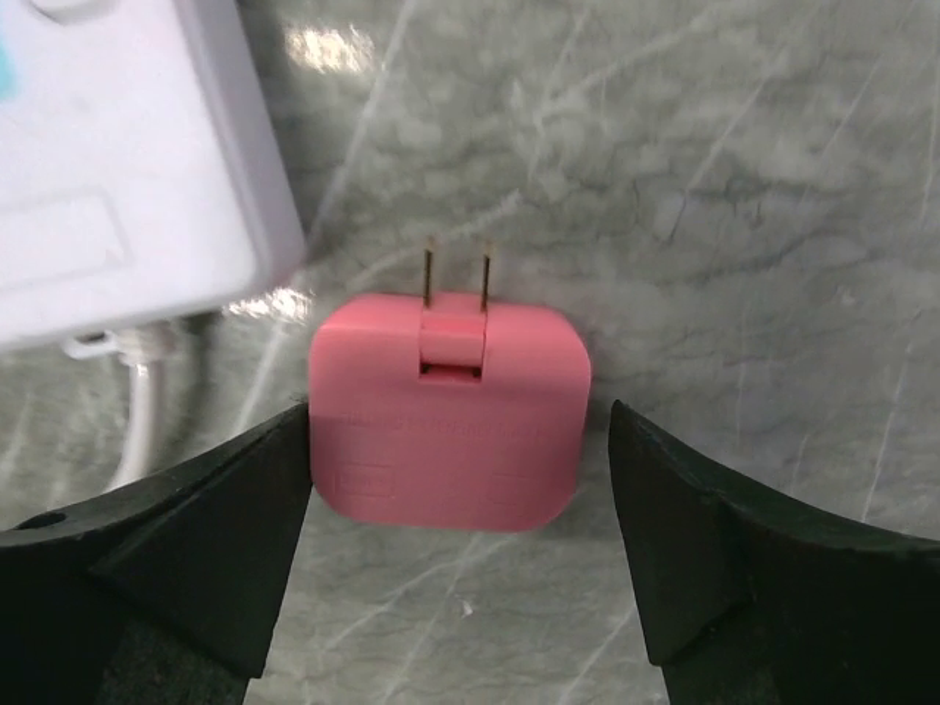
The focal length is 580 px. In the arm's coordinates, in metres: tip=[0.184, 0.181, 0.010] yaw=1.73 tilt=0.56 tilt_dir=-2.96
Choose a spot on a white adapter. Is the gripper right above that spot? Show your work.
White adapter: pixel (149, 209)
Going straight down, the gripper lands at: (460, 421)
Gap right in the picture ~ -0.055 m
Gap up in the picture ~ 0.055 m
Picture right, in the arm's axes = (cos(yaw), sin(yaw)) = (cos(1.73), sin(1.73)) = (-0.159, 0.987)
Picture up, in the arm's axes = (-sin(yaw), cos(yaw)) = (-0.987, -0.159)
Move = gap right * picture right + gap up * picture up = -0.055 * (-0.159, 0.987) + 0.055 * (-0.987, -0.159) = (-0.046, -0.063) m
Goal = tip + move = (0.184, 0.181) + (-0.046, -0.063) = (0.138, 0.118) m
Distance to move = sqrt((-0.046)**2 + (-0.063)**2) = 0.078 m
Lined up (within 0.02 m)? 0.078 >= 0.02, so no
